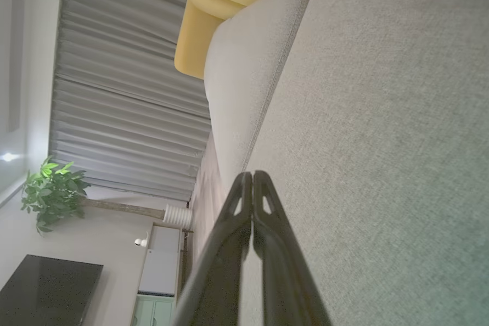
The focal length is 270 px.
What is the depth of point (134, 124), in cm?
370.3
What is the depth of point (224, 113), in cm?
86.1
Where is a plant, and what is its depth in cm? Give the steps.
Position in the image: (53, 195)
Endpoints: (22, 205), (82, 180)
Size in the image = √((82 - 22)² + (205 - 180)²) = 65 px
Actual size ≈ 71.4 cm
Depth = focal length × actual size / size in the image = 270 × 71.4 / 65 = 296.6 cm
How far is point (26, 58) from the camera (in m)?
3.114
